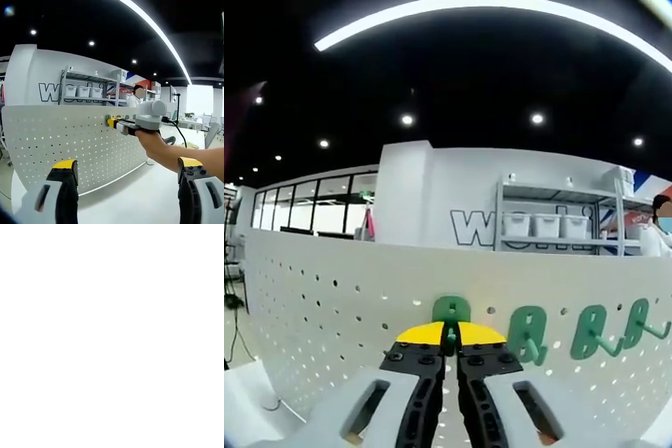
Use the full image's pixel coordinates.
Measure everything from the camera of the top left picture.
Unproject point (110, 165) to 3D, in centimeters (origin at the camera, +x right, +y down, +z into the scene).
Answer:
(-1.1, 23.2, 39.1)

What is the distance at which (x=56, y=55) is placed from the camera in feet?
6.815

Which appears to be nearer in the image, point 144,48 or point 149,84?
point 144,48

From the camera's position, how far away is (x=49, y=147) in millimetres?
237

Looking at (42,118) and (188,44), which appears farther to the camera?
(188,44)

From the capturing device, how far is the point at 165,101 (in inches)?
214.88

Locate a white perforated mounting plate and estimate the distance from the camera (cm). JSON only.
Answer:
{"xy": [58, 140], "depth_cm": 25.6}

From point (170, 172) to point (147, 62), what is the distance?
3.942m

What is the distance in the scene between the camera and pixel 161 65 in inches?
136.27

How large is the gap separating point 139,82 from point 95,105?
2563mm

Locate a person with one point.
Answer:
(136, 95)

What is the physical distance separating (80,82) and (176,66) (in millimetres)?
3846

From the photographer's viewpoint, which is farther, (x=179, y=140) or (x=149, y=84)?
(x=149, y=84)

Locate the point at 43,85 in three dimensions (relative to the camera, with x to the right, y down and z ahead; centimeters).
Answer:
(-176.8, -66.4, 200.8)

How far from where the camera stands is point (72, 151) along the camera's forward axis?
28.6 centimetres

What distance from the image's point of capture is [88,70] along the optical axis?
2.800 metres

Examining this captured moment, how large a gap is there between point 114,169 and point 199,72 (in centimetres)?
505.8

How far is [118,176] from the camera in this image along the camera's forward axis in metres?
0.429

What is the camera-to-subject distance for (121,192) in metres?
0.331
